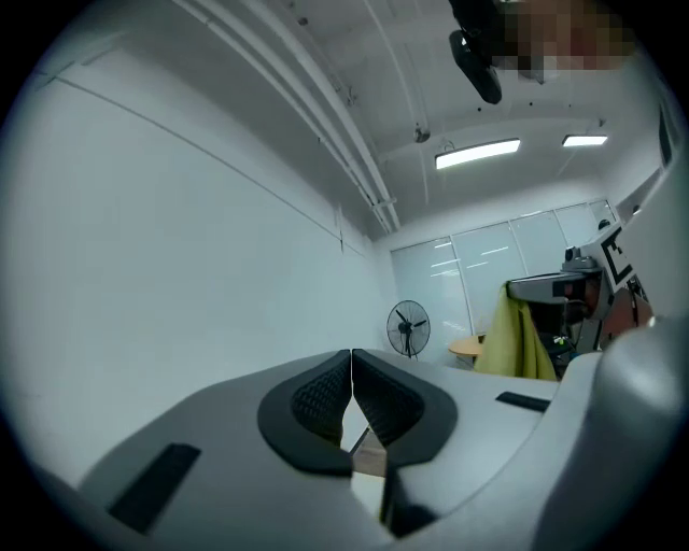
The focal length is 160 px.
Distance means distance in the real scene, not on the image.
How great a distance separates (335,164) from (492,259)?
280.3 centimetres

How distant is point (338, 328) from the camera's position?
51.72 inches

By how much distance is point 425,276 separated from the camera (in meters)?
2.463

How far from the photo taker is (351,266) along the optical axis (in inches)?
72.03

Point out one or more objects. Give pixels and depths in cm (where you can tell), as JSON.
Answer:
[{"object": "fan", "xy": [407, 327], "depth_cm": 206.9}, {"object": "round table", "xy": [467, 347], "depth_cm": 149.4}, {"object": "plain white wall", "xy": [163, 269]}, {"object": "yellow-green tablecloth", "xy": [516, 341]}]

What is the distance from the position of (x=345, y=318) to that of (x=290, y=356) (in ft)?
2.316

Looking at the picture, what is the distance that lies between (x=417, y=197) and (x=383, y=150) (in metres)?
1.123

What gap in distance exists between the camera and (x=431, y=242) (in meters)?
2.506

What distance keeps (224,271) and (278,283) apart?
12.14 inches

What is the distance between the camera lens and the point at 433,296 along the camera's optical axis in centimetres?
235.8

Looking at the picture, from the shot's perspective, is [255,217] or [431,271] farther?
[431,271]

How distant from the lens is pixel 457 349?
1.536m

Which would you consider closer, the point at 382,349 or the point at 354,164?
the point at 354,164

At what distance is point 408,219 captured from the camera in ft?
8.959

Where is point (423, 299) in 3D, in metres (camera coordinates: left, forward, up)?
(-1.252, 2.411, -0.420)

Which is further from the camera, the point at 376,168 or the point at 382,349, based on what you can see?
the point at 382,349

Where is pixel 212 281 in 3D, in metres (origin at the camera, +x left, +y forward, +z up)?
(0.534, 0.552, -0.033)

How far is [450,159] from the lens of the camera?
1433 mm
